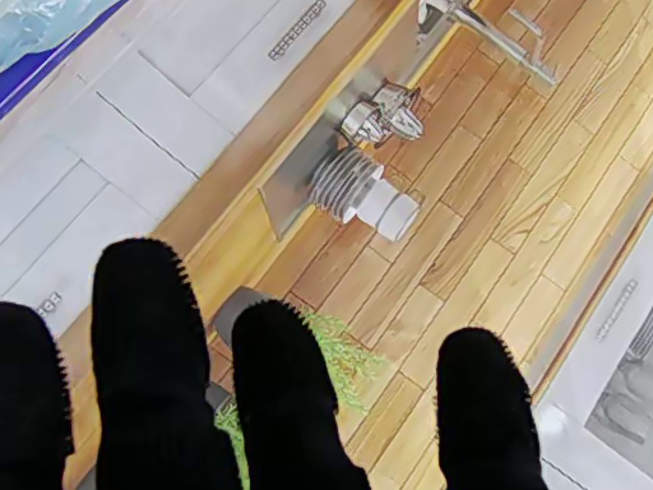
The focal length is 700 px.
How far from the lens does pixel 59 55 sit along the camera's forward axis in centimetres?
34.4

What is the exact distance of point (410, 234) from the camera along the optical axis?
0.609 metres

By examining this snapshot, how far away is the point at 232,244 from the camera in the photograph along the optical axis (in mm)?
574

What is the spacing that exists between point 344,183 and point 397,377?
171 mm

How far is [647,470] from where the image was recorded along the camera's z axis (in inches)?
22.98

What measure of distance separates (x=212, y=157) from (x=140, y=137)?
0.059m

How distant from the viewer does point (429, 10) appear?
682 mm

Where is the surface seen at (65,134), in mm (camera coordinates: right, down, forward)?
(-200, -83, 552)

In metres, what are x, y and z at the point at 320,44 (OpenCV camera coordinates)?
(-0.004, -0.178, 0.646)

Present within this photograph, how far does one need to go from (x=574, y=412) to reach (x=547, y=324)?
0.259ft

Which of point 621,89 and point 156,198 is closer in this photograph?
point 156,198

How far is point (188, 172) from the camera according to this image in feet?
1.907

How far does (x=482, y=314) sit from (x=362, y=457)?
162 millimetres

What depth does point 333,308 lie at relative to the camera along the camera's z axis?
22.60 inches

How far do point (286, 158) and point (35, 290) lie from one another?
8.95 inches

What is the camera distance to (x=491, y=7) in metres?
0.698

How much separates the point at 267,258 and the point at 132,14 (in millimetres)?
214

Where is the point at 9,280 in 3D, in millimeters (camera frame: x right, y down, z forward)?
(-233, 27, 519)

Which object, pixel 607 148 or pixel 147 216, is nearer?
pixel 147 216

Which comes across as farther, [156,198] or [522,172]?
[522,172]

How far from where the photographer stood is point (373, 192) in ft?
1.992
